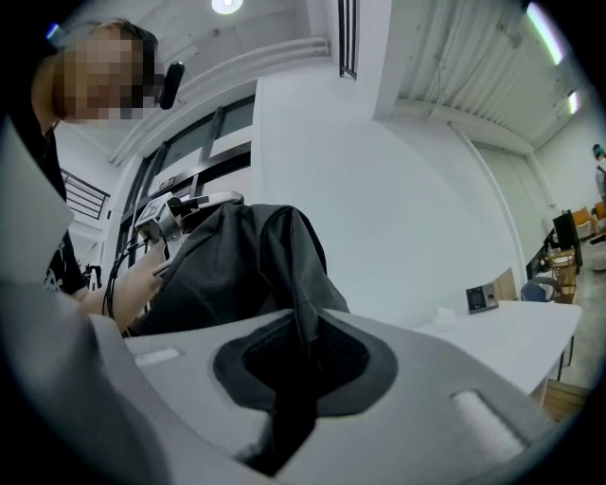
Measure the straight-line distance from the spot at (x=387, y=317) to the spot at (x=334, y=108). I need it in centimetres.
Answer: Straight line: 190.4 centimetres.
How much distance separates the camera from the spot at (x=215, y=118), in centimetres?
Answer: 206.0 centimetres.
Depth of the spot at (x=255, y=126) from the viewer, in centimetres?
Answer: Around 124.2 centimetres.
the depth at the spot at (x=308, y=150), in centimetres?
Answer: 105.2 centimetres.
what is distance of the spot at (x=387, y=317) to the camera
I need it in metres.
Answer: It's roughly 0.698 metres from the lens.
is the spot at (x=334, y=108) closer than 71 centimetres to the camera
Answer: no
